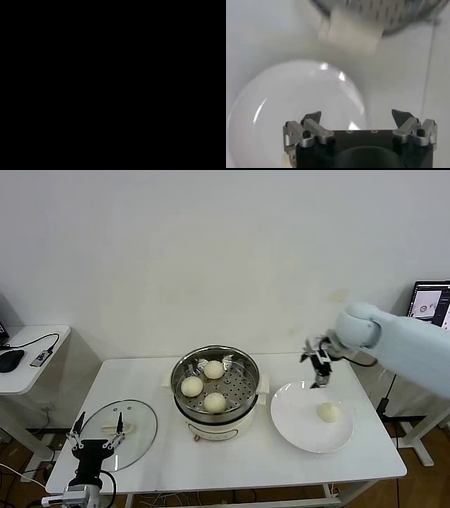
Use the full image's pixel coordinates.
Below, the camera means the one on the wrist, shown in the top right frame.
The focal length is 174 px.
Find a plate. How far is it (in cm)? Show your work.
Pixel: (286, 106)
Opposite edges: (228, 141), (352, 81)
Span in the image = sqrt((352 - 228)^2 + (141 - 81)^2) = 138 px
Physical span: about 29.9 cm
Distance = focal length * physical span / span in the image = 174 * 29.9 / 138 = 37.7 cm
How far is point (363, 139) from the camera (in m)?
0.152
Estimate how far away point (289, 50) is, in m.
0.412
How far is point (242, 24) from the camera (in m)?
0.380
